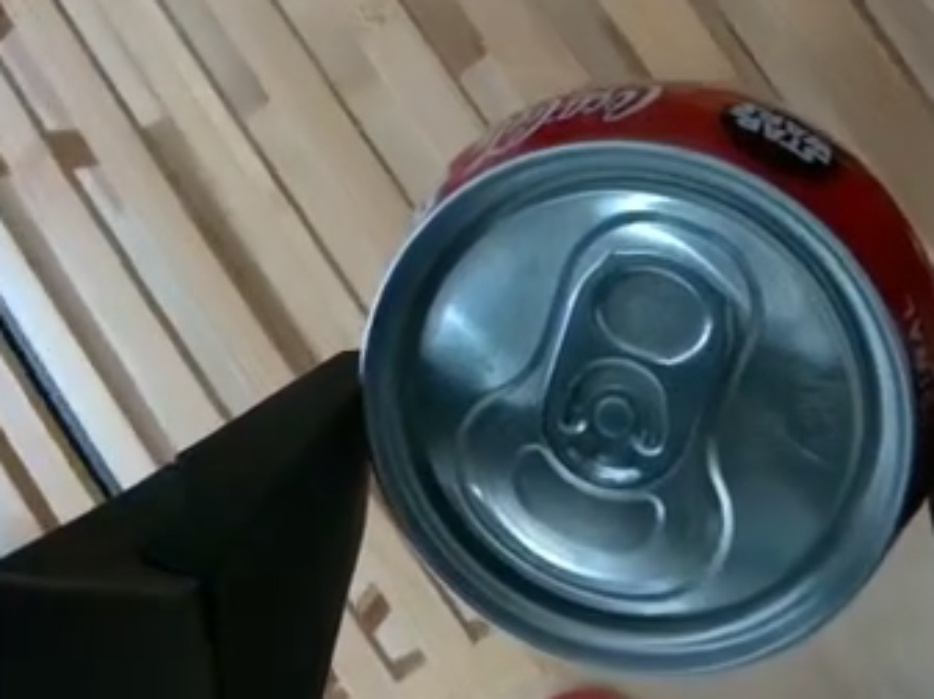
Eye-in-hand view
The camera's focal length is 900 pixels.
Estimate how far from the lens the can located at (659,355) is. 0.089 meters
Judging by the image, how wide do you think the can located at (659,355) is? 0.056 meters
